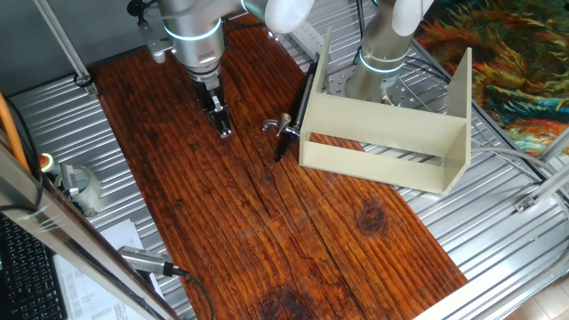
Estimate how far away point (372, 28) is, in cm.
103.1
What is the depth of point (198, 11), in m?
0.66
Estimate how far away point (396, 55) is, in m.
1.06
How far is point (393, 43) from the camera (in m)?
1.02
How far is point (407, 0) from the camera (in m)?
0.89
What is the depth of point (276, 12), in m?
0.64
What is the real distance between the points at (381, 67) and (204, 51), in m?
0.54
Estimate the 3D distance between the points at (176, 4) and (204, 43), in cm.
9.6
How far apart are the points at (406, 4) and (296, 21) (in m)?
0.35
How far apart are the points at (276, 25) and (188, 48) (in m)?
0.17
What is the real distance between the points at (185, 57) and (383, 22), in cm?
50.2
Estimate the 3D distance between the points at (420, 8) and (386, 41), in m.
0.11
